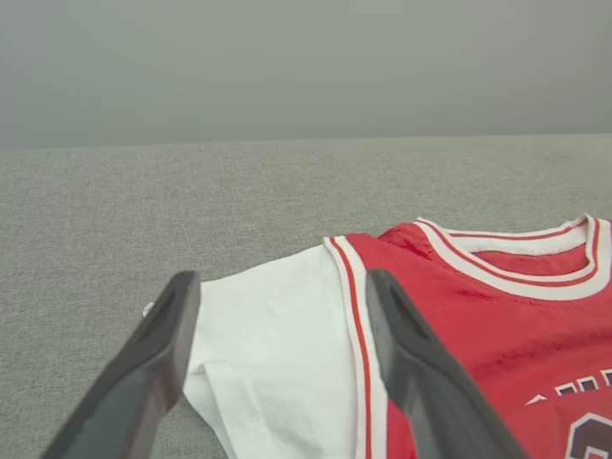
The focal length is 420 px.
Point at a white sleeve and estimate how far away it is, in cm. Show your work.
Location: (268, 390)
Edges: (189, 399), (351, 358)
Size in the image = √((351 - 189)² + (399 - 358)²) = 167 px
Physical size ≈ 8.8 cm
Depth = focal length × physical size / size in the image = 420 × 8.8 / 167 = 22.1 cm
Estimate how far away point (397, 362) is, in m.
0.081
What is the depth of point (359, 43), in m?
0.564
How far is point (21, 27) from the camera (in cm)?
49.1
